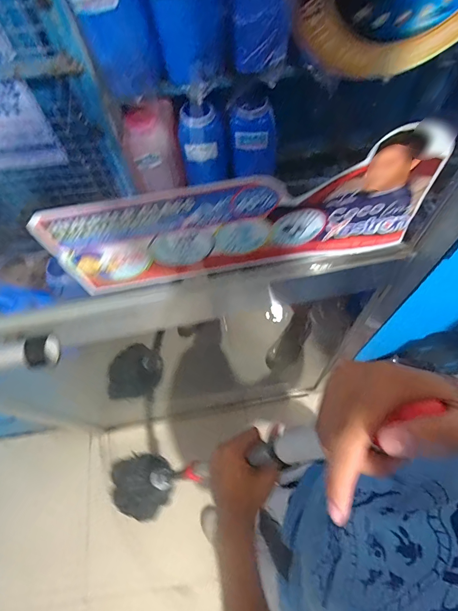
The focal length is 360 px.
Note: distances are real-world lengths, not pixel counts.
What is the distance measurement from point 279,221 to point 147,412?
1281 mm

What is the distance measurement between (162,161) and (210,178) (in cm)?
24.0

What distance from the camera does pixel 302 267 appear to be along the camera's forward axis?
48.7 cm

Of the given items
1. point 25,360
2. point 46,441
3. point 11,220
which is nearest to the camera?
point 25,360

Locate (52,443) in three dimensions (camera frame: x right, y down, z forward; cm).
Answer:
(-69.9, 54.7, 146.3)

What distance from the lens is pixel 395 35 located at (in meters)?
0.22

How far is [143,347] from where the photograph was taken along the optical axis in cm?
147.3

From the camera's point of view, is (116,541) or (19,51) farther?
(116,541)

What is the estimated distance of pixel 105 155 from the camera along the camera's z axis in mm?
1429

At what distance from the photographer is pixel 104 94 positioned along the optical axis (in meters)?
1.23

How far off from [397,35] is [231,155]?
1414 mm

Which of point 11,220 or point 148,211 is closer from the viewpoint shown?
point 148,211

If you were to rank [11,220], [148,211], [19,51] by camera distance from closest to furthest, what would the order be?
[148,211], [19,51], [11,220]

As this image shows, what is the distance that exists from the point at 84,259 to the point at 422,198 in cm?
37.6

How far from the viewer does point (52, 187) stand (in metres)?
1.61

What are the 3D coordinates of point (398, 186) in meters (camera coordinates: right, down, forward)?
(0.172, -0.121, 0.367)

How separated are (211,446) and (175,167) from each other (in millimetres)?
1167

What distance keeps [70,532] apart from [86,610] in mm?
251

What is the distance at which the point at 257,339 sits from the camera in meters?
1.49

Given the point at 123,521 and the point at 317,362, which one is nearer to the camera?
the point at 123,521

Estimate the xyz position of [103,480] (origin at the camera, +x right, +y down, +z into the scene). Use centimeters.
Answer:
(-47.1, 65.8, 138.9)

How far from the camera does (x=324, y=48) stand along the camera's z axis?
229mm

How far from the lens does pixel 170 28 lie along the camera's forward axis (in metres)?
1.10
